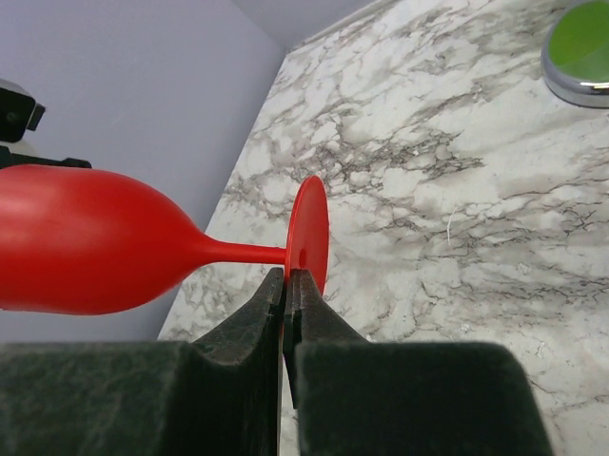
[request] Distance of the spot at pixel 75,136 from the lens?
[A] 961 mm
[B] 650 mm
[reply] B
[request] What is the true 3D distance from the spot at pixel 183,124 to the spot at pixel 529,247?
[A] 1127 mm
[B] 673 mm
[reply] B
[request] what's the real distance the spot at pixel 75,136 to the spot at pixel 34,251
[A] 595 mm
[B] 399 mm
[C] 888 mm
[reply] A
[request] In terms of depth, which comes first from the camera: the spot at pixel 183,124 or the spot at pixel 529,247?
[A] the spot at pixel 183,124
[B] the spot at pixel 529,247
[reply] B
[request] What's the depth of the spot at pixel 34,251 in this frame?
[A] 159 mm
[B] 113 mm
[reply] A
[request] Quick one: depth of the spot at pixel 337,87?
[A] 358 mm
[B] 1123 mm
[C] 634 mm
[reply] C
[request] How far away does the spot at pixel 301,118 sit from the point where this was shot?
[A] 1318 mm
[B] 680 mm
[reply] B
